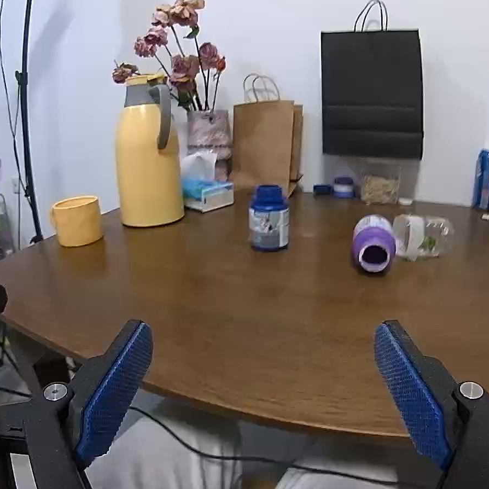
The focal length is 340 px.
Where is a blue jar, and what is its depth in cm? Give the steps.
Position in the image: (269, 211)
Opposite edges: (269, 185), (269, 250)
Apparent size = 250 − 185 = 65 px
Physical size ≈ 10.3 cm
Distance = focal length × physical size / apparent size = 340 × 10.3 / 65 = 53.9 cm
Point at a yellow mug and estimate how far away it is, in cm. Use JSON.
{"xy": [75, 218], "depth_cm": 54.3}
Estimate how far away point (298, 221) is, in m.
0.690
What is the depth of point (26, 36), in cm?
76.7
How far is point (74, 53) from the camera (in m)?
1.105
